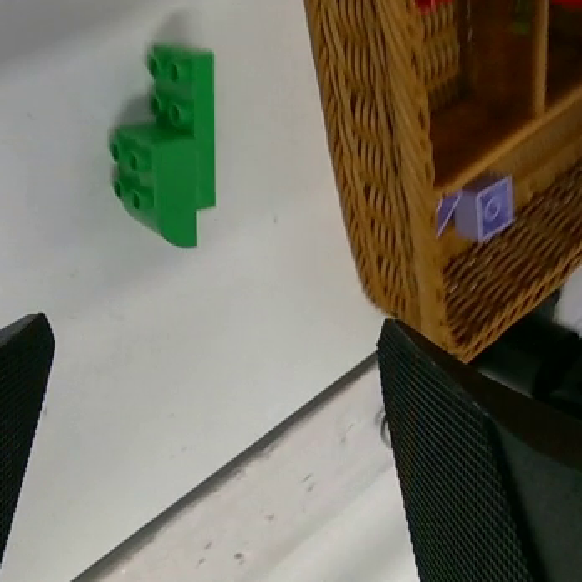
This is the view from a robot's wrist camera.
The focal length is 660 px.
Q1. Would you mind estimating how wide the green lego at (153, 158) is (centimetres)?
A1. About 3.5 centimeters.

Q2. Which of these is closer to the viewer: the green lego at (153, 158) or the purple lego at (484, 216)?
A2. The green lego.

